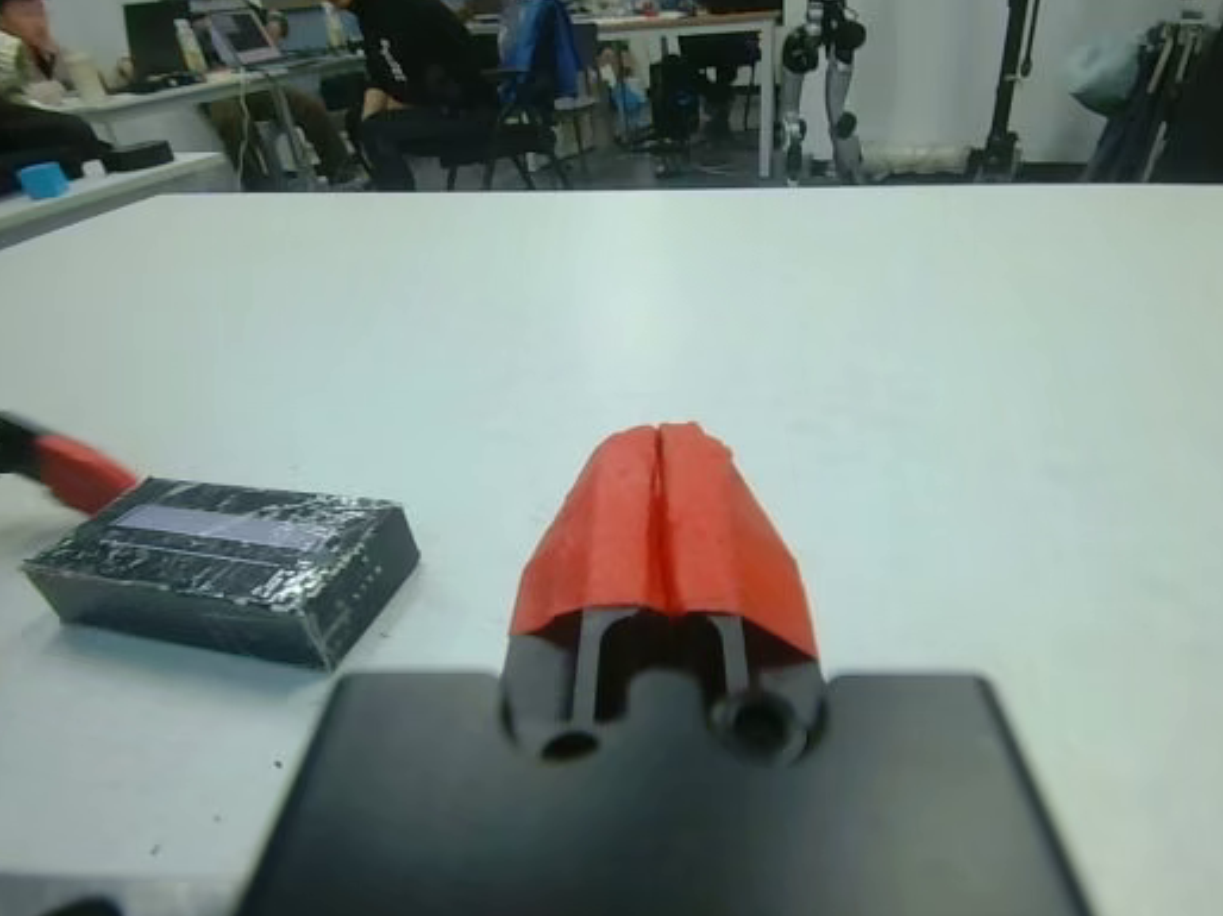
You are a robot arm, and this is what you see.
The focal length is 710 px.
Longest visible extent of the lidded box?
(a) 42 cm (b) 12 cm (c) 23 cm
b

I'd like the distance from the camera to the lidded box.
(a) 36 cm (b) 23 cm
b

